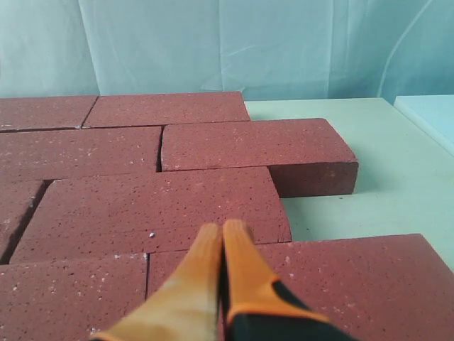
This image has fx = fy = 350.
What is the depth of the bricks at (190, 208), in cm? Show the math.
Real size ≈ 23.6 cm
Endpoints: (30, 221), (280, 202)
Apparent size = √((280 - 30)² + (221 - 202)²) = 251 px
Depth = focal length · real size / apparent size = 350 · 23.6 / 251 = 32.9 cm
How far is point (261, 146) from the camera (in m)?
0.442
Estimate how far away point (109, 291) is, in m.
0.260
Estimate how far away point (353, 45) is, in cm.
67.2
